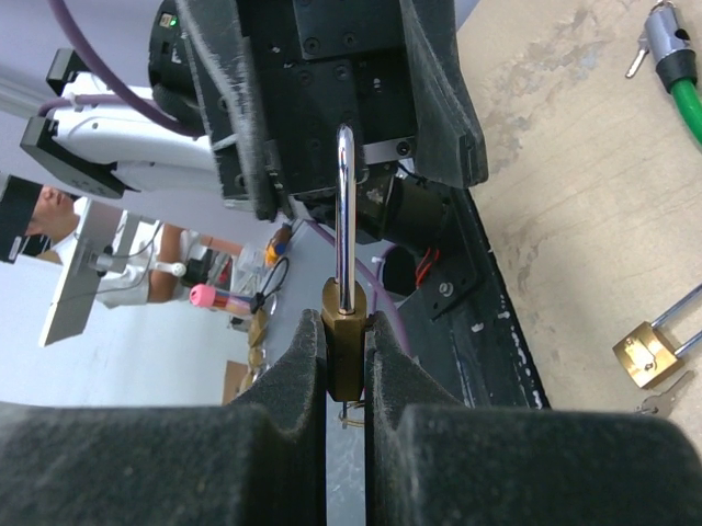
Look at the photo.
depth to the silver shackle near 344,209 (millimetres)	122
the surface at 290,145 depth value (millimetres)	192
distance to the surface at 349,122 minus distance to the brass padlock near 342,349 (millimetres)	83
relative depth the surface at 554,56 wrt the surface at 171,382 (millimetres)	-2295
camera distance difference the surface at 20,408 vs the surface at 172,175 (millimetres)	1831
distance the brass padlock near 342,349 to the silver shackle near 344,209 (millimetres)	36
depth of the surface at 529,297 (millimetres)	368
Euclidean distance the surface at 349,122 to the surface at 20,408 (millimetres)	2733
